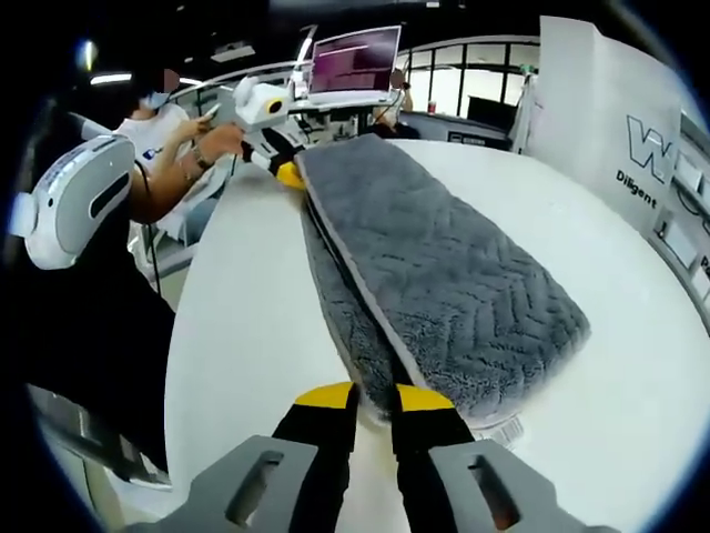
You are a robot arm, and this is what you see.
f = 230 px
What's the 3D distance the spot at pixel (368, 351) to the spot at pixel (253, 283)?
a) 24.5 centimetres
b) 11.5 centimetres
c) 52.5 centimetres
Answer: b
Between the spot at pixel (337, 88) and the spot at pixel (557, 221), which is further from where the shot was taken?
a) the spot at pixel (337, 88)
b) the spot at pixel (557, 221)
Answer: a
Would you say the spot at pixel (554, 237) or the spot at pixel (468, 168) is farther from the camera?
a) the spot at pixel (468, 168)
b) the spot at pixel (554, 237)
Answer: a
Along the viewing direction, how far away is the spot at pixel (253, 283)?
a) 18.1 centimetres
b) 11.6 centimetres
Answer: a
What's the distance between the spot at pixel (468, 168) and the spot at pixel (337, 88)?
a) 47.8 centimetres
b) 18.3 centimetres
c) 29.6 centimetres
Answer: a
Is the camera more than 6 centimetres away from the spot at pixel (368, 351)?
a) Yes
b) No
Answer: a
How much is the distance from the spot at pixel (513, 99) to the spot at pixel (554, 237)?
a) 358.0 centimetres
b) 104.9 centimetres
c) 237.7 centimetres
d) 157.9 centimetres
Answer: a
